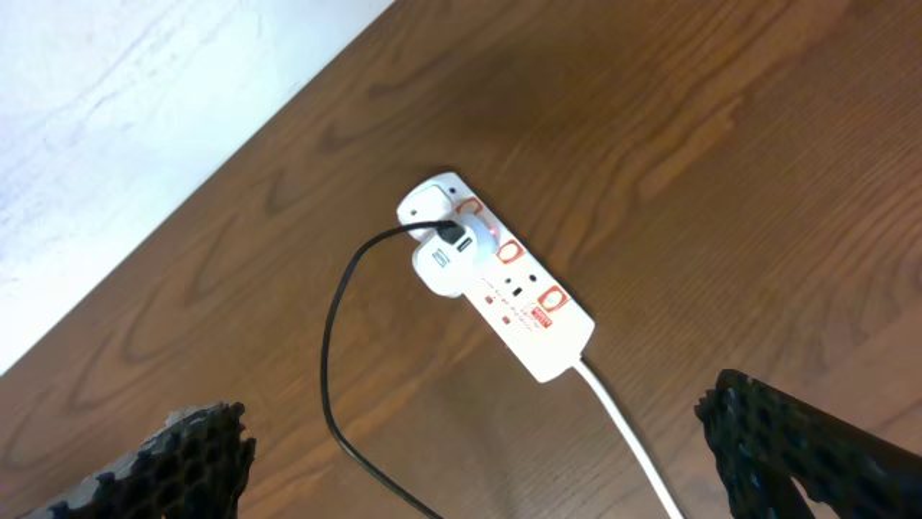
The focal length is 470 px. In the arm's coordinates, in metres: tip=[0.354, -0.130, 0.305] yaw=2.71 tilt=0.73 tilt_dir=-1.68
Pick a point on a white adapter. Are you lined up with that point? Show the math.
White adapter: at (476, 261)
Spot straight below the gripper: (562, 394)
Offset right in the image ≈ -0.061 m
Offset up in the image ≈ 0.103 m
Image right, in the arm's axes = (cos(yaw), sin(yaw)) = (cos(2.71), sin(2.71)) = (-0.908, 0.418)
Image up, in the arm's axes = (-sin(yaw), cos(yaw)) = (-0.418, -0.908)
Move = offset right × image right + offset up × image up = -0.061 × (-0.908, 0.418) + 0.103 × (-0.418, -0.908) = (0.012, -0.119) m
Target = tip + move = (0.354, -0.130) + (0.012, -0.119) = (0.366, -0.249) m
Distance to move = √(0.012² + (-0.119)²) = 0.120 m
Lined up (within 0.02 m)? 0.120 ≥ 0.02, so no
